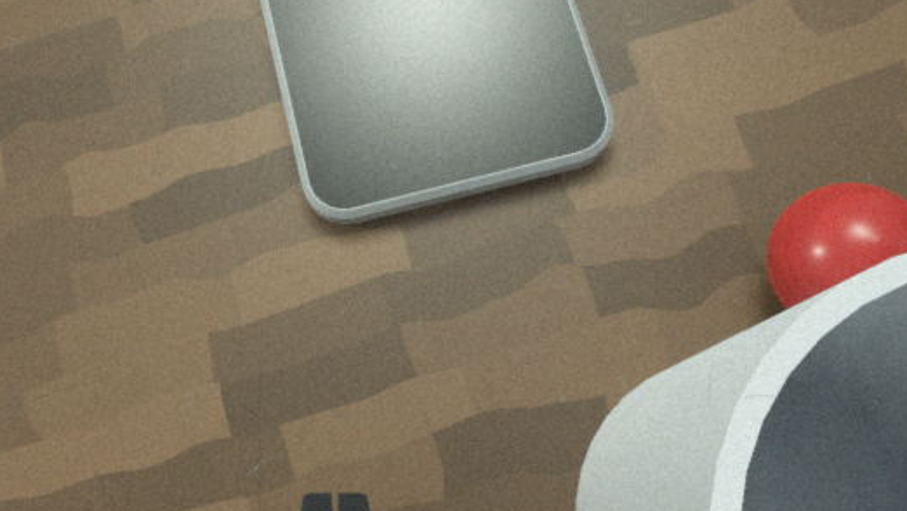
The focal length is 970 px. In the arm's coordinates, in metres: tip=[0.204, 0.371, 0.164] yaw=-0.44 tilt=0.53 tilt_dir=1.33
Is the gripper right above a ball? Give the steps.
Ball: pixel (840, 238)
Spot straight below the gripper: (379, 493)
Offset right in the image ≈ 0.092 m
Offset up in the image ≈ 0.047 m
Image right, in the arm's axes = (cos(yaw), sin(yaw)) = (cos(-0.44), sin(-0.44)) = (0.905, -0.426)
Image up, in the arm's axes = (-sin(yaw), cos(yaw)) = (0.426, 0.905)
Move = offset right × image right + offset up × image up = 0.092 × (0.905, -0.426) + 0.047 × (0.426, 0.905) = (0.103, 0.003) m
Goal = tip + move = (0.204, 0.371) + (0.103, 0.003) = (0.307, 0.374) m
Length of the move = √(0.103² + 0.003²) = 0.103 m
Lined up (within 0.02 m)? 0.103 ≥ 0.02, so no
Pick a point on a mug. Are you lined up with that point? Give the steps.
Mug: pixel (812, 475)
Spot straight below the gripper: (379, 493)
Offset right in the image ≈ 0.089 m
Offset up in the image ≈ 0.003 m
Image right, in the arm's axes = (cos(yaw), sin(yaw)) = (cos(-0.44), sin(-0.44)) = (0.905, -0.426)
Image up, in the arm's axes = (-sin(yaw), cos(yaw)) = (0.426, 0.905)
Move = offset right × image right + offset up × image up = 0.089 × (0.905, -0.426) + 0.003 × (0.426, 0.905) = (0.082, -0.035) m
Goal = tip + move = (0.204, 0.371) + (0.082, -0.035) = (0.286, 0.336) m
Length of the move = √(0.082² + (-0.035)²) = 0.089 m
Lined up (within 0.02 m)? 0.089 ≥ 0.02, so no
